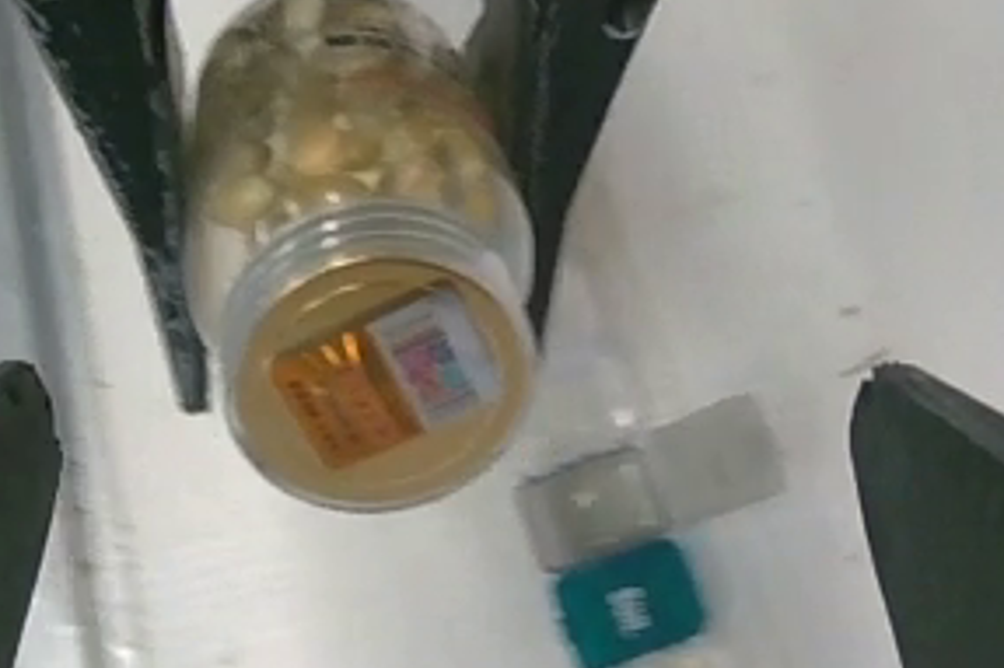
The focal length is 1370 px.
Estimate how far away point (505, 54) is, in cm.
21.9
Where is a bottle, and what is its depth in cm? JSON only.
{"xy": [362, 239], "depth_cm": 17.1}
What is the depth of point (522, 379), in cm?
17.3
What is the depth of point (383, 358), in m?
0.168
